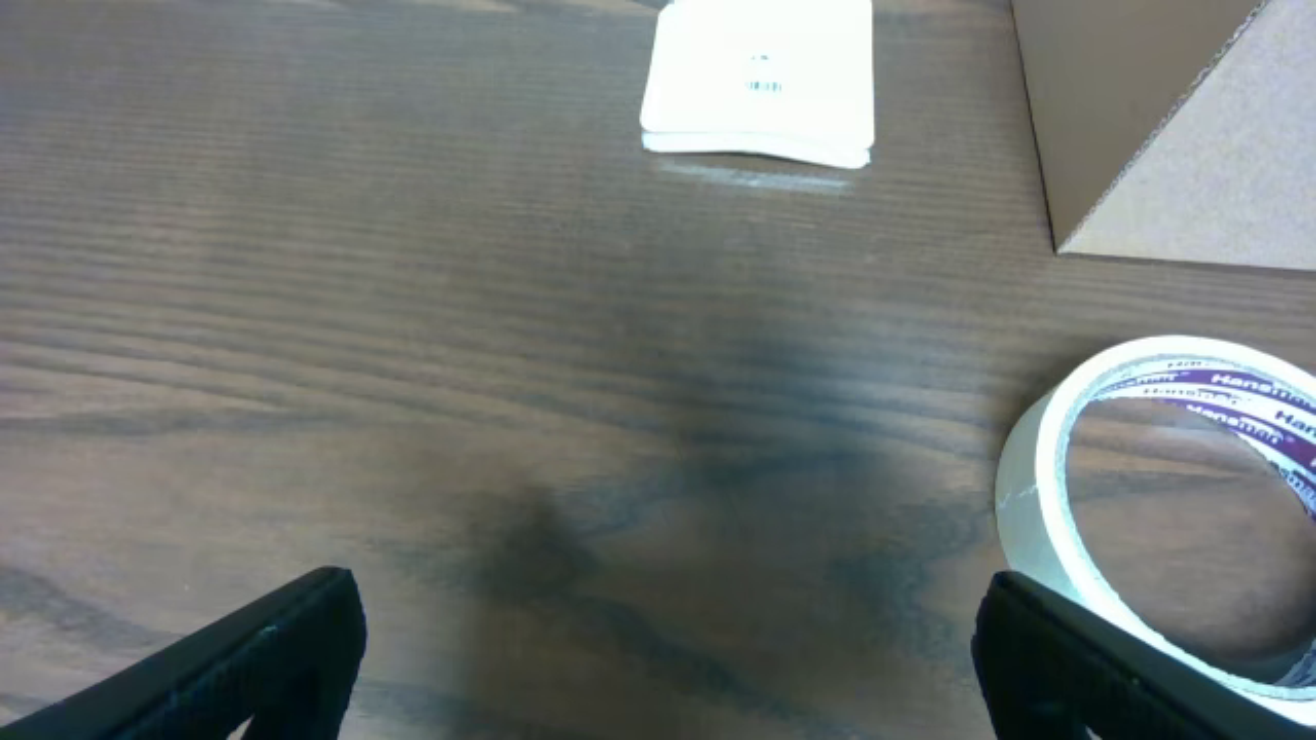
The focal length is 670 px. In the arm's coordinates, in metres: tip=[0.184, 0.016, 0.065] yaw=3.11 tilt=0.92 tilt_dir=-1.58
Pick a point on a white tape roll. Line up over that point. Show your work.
White tape roll: at (1214, 377)
Spot straight below the gripper: (665, 649)
Gap right in the image ≈ 0.144 m
Gap up in the image ≈ 0.066 m
Image right, in the arm's axes = (cos(yaw), sin(yaw)) = (cos(3.11), sin(3.11)) = (-1.000, 0.032)
Image up, in the arm's axes = (-sin(yaw), cos(yaw)) = (-0.032, -1.000)
Move = gap right × image right + gap up × image up = 0.144 × (-1.000, 0.032) + 0.066 × (-0.032, -1.000) = (-0.146, -0.061) m
Target = tip + move = (0.184, 0.016) + (-0.146, -0.061) = (0.038, -0.045) m
Distance to move = √((-0.146)² + (-0.061)²) = 0.158 m
Lined up before moving (within 0.02 m)? 0.158 ≥ 0.02, so no
